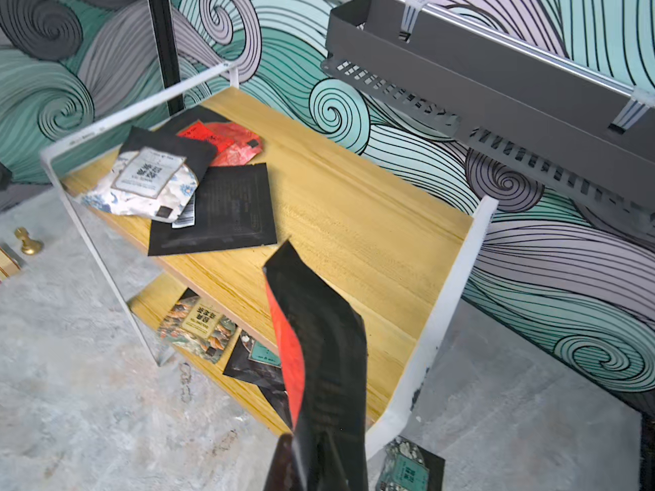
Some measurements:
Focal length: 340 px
How far from the camera would you say pixel (16, 242) is in centimeters?
55.6

Say whether pixel (122, 198) is located less than 10 cm from the camera that shot this. (yes/no)
No

Which one is deeper in the image, pixel (598, 328) or pixel (589, 170)?
pixel (598, 328)

Camera distance of pixel (85, 268) in centimeters?
55.2

Give me the depth of pixel (645, 314). [centimeters]
56.6

the depth at pixel (8, 295) in centimeters?
50.0

